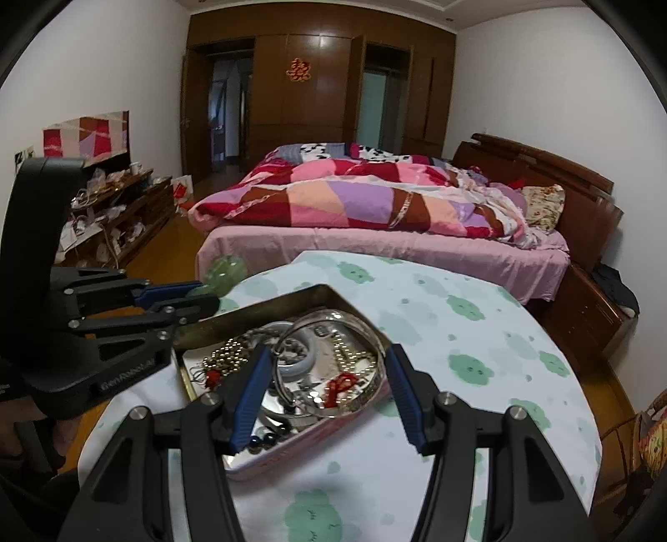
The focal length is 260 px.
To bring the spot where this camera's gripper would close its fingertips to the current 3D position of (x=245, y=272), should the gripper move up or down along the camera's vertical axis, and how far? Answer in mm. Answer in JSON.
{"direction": "up", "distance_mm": 46}

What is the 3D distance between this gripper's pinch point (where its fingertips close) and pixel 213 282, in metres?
0.107

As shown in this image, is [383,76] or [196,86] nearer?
[196,86]

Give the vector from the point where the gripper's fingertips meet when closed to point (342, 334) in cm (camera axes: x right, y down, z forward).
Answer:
(2.0, 2.3, 17.4)

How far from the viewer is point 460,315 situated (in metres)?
0.348

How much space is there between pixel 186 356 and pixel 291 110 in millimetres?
3270

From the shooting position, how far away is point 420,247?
0.920 m

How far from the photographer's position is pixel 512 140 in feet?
5.487

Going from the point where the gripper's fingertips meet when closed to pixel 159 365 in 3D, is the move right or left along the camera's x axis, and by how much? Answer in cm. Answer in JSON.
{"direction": "left", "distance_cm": 8.7}

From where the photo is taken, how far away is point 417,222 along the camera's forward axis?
37.29 inches

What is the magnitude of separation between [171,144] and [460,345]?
3.328 meters

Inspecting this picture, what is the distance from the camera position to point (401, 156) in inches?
79.08

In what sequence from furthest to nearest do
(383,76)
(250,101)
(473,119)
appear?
(383,76) → (250,101) → (473,119)

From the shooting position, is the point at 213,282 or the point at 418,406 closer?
the point at 418,406

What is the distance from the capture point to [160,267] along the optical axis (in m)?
1.448

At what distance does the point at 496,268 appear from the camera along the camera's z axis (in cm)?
97.0

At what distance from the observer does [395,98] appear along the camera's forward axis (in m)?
2.764

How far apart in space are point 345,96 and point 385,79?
44.50 inches

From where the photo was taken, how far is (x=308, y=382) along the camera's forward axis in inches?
9.80

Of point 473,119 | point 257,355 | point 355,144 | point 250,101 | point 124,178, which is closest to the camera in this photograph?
point 257,355

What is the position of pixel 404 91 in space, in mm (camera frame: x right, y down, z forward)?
(1013, -2459, 2451)

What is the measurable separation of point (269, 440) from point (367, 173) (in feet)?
3.843

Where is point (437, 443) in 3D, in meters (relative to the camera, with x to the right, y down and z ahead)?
(0.034, 0.048, 0.061)

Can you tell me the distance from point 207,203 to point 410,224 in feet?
2.579

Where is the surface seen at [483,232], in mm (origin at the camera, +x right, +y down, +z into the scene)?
(738, -244, 1014)

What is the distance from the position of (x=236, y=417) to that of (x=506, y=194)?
1.772 metres

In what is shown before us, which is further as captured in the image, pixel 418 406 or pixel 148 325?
pixel 148 325
